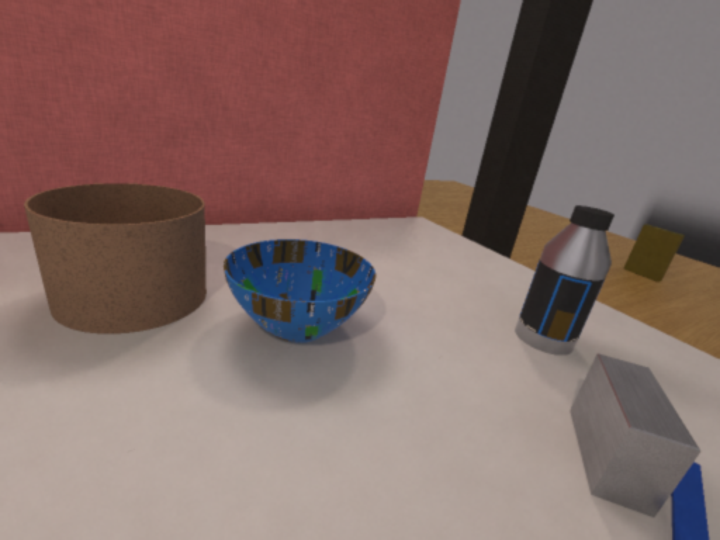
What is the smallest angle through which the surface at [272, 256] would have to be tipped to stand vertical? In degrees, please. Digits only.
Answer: 22
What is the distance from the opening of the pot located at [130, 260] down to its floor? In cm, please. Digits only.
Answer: 8.0
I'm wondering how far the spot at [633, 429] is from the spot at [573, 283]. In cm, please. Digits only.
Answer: 14.8
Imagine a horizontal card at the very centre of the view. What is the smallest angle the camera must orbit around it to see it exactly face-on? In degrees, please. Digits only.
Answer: 66
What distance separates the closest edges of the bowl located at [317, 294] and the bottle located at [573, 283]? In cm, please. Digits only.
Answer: 15.1
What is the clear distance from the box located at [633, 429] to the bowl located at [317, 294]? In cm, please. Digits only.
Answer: 16.1
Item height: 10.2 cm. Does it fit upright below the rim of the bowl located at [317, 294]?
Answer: No
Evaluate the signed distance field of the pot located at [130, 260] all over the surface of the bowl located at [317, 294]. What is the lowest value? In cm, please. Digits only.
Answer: 2.9
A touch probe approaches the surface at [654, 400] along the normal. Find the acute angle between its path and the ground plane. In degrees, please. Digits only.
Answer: 90
